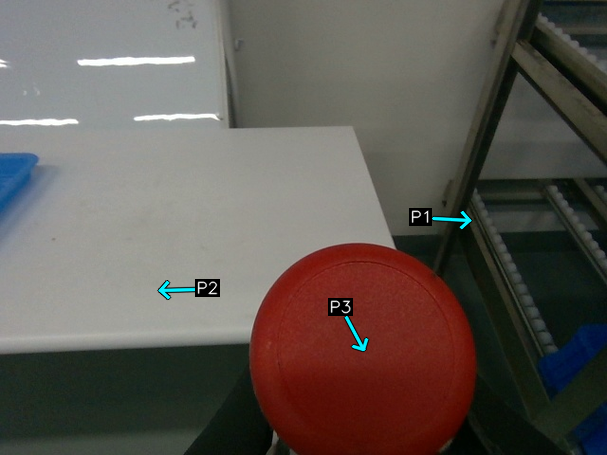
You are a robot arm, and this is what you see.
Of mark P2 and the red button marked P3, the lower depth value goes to the red button marked P3.
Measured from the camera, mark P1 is 1.173 m away.
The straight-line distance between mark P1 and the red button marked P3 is 1.206 m.
